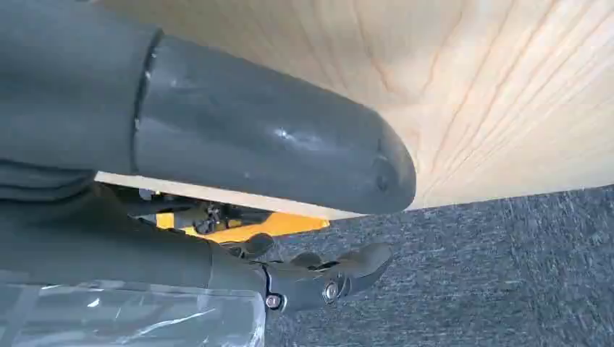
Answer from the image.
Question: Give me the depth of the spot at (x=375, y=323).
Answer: 71 cm.

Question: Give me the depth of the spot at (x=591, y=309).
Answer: 61 cm.

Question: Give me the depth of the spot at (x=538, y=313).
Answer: 63 cm.

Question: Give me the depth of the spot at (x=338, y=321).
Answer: 73 cm.

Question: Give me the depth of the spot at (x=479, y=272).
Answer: 67 cm.

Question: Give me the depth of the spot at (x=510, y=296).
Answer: 65 cm.

